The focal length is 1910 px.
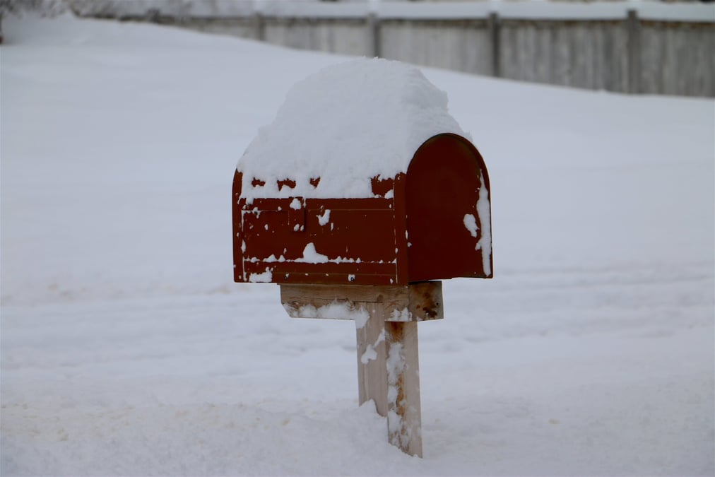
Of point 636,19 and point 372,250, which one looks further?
point 636,19

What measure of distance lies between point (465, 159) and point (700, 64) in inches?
754

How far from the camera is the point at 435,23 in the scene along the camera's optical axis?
25.1 metres

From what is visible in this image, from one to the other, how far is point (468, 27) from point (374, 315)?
17450mm

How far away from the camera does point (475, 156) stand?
8.21m

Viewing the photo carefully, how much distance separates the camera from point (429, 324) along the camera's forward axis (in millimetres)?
14289

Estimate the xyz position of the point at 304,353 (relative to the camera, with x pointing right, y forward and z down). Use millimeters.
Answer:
(-366, 13281, 800)

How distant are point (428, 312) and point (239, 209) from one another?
37.8 inches

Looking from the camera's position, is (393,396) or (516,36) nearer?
(393,396)

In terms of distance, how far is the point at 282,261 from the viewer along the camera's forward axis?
8266mm

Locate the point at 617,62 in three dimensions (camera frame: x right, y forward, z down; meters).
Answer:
(3.56, 26.20, -2.41)

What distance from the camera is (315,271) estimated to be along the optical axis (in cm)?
811

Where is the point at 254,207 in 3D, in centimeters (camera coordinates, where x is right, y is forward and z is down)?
(-45, 834, -14)

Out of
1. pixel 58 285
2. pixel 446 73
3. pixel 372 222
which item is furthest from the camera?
pixel 446 73

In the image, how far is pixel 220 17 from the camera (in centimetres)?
2561

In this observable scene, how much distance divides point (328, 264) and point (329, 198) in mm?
289

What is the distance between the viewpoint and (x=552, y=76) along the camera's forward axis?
26078 mm

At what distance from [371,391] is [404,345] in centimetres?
36

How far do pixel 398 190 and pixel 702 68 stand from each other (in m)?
19.9

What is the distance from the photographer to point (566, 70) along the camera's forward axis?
26062 mm

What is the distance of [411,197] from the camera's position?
7.73 m

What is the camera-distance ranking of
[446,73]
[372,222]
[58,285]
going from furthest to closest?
[446,73] > [58,285] > [372,222]
